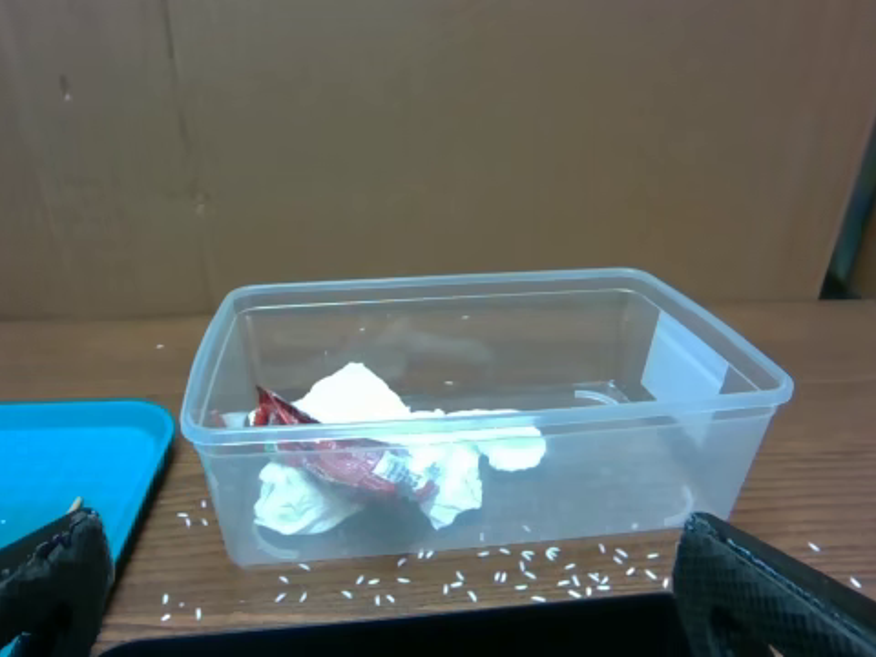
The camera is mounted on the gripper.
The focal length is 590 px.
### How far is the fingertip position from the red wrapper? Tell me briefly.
About 203 millimetres straight-line.

